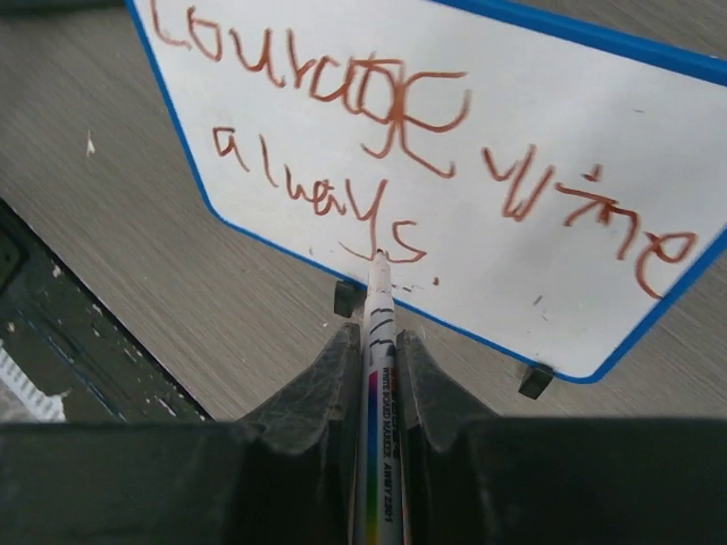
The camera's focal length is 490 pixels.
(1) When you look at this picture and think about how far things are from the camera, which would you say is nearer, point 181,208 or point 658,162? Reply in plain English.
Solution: In this photo, of point 181,208 and point 658,162, the one closer to the camera is point 658,162.
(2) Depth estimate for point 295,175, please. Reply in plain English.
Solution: Relative to the camera, point 295,175 sits at a depth of 298 mm.
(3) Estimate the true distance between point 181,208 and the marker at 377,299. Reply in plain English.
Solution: Taking depth into account, point 181,208 and the marker at 377,299 are 309 mm apart.
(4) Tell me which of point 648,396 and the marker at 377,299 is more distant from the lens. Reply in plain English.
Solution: Of the pair point 648,396 and the marker at 377,299, the one farther out is point 648,396.
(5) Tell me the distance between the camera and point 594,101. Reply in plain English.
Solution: The scene depth at point 594,101 is 175 mm.
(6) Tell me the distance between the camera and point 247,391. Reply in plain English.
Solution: As far as I can tell, point 247,391 is 406 mm from the camera.
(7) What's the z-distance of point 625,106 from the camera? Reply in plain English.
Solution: The distance from the camera to point 625,106 comes out to 171 mm.
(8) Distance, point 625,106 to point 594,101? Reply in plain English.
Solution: In the real scene, point 625,106 and point 594,101 are separated by 11 mm, point to point.
